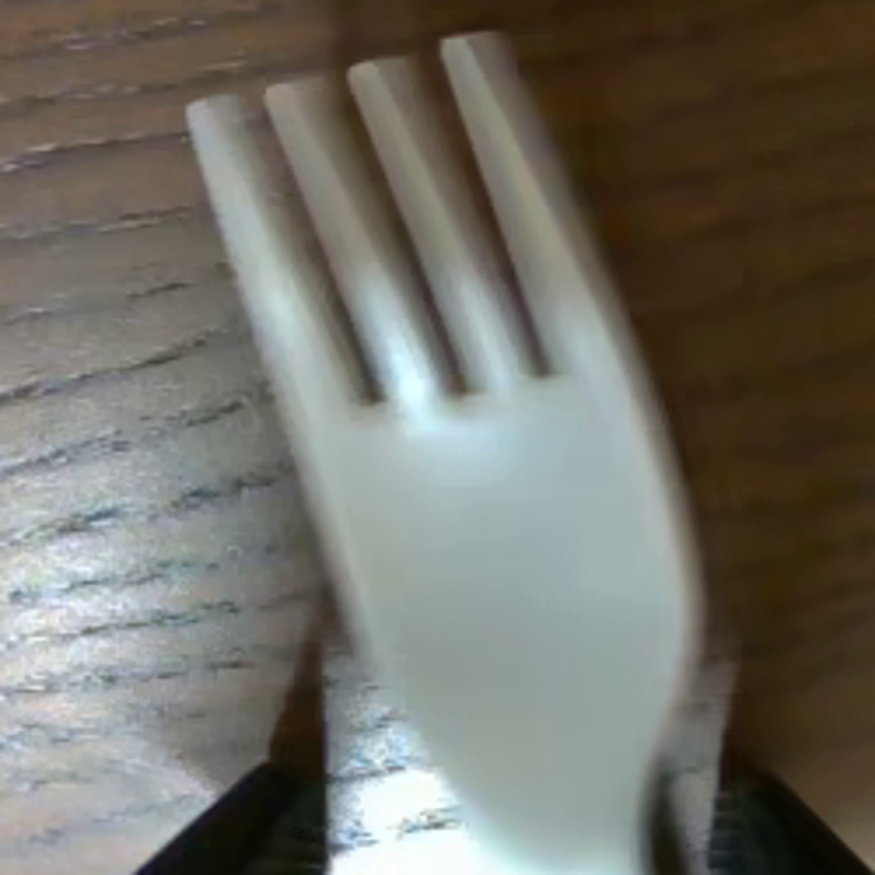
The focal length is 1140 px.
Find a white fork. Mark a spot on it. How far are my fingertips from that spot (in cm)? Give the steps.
Where the fingertips would meet: pixel (505, 857), depth ~ 9.5 cm
White fork: pixel (491, 484), depth ~ 7.9 cm
Ahead = object depth - fingertip depth = 7.9 - 9.5 = -1.6 cm
Right of the fingertips ~ -0.1 cm
Down from the fingertips ~ -3.2 cm
Total distance = sqrt(ahead**2 + right**2 + down**2) = sqrt((-1.6)**2 + (-0.1)**2 + (-3.2)**2) = 3.6 cm
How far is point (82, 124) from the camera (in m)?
0.077
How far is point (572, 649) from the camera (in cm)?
8.3
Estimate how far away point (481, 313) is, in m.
0.076
